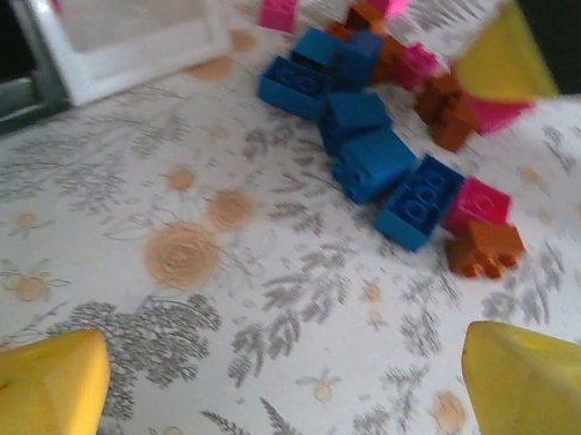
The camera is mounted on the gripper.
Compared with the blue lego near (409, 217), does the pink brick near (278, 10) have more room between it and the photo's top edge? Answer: no
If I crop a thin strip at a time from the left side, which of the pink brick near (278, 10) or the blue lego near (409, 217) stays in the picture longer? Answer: the blue lego
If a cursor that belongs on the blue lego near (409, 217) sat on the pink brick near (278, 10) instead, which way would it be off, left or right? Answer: left
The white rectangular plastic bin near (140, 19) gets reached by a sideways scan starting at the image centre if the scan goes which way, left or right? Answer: left
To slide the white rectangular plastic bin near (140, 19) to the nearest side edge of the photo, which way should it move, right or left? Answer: left
